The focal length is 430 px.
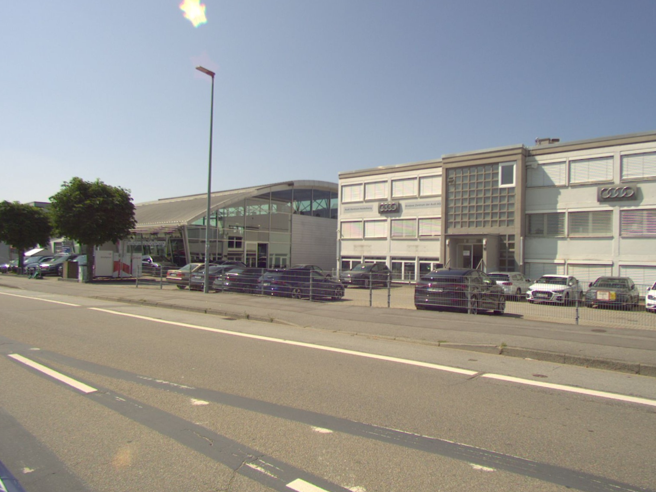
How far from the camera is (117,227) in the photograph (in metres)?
28.3

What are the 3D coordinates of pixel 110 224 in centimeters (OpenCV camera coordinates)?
(-1413, -137, 2821)

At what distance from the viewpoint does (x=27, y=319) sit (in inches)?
448

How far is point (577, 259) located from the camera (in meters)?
25.4

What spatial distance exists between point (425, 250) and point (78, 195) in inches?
930

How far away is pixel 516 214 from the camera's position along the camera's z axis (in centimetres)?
2677

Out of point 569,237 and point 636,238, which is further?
point 569,237

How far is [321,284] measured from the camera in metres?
14.5

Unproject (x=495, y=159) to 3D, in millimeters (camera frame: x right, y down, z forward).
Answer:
(10771, -5408, 27720)

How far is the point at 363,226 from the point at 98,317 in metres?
25.4

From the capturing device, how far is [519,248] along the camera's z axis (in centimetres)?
2654

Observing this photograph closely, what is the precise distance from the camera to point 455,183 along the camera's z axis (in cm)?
2952

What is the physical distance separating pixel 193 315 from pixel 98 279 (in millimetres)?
17861

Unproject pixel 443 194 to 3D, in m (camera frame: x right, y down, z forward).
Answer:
(8.04, -3.46, 29.94)

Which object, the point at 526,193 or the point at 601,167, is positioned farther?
the point at 526,193

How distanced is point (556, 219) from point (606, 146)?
476cm

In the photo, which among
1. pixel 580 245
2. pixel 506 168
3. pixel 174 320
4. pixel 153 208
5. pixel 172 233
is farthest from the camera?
pixel 153 208

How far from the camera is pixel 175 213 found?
3988 cm

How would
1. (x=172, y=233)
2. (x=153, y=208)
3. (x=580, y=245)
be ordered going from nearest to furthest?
1. (x=580, y=245)
2. (x=172, y=233)
3. (x=153, y=208)

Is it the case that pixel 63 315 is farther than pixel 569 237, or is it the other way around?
pixel 569 237

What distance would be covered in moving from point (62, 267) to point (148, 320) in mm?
22773

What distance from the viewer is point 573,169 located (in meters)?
25.8

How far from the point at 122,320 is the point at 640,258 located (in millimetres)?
25561
